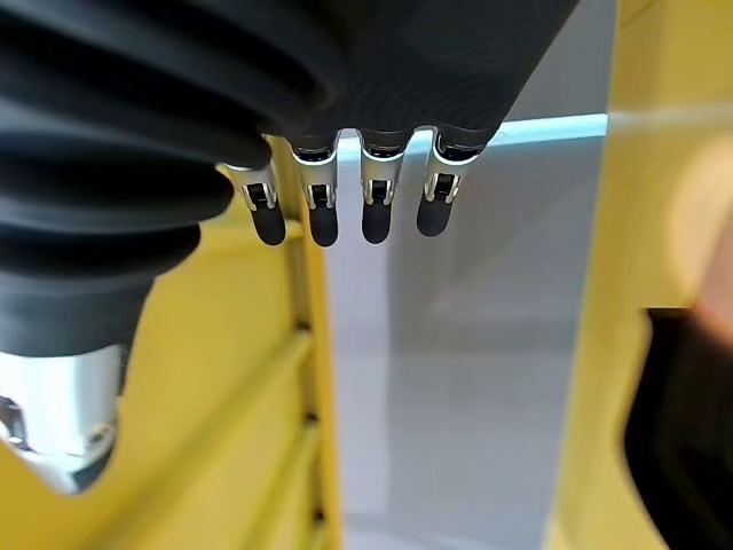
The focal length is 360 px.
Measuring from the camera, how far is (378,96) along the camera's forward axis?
0.259ft

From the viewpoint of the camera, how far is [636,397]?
0.27m

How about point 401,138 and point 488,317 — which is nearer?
point 401,138

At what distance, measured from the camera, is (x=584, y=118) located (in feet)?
1.75

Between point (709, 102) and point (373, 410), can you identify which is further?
point (373, 410)

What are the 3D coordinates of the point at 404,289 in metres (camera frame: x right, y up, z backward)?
(0.101, 0.006, -0.650)

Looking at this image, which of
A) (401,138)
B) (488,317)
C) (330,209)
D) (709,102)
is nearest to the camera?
(401,138)

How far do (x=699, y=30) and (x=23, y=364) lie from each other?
0.46 meters

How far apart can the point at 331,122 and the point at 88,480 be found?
13.2cm

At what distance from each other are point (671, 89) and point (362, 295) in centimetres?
47.4

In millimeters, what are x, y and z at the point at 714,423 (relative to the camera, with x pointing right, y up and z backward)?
(227, -81, -222)

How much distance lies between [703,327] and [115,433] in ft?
1.07

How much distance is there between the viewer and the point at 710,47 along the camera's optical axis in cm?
26.5

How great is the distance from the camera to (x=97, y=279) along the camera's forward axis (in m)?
0.06

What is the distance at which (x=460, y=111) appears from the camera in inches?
3.29

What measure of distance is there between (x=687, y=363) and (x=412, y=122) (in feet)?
0.90

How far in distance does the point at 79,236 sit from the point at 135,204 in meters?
0.01

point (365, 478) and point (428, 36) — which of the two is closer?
point (428, 36)

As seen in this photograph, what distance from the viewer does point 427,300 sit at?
0.65 meters

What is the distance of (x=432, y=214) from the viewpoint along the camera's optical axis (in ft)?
0.51

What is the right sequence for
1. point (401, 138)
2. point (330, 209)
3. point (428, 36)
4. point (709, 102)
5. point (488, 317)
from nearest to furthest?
point (428, 36) → point (401, 138) → point (330, 209) → point (709, 102) → point (488, 317)

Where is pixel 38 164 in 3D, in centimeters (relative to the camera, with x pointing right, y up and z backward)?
(-4.4, 1.8, -5.1)

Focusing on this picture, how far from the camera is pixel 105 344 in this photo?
0.274 feet
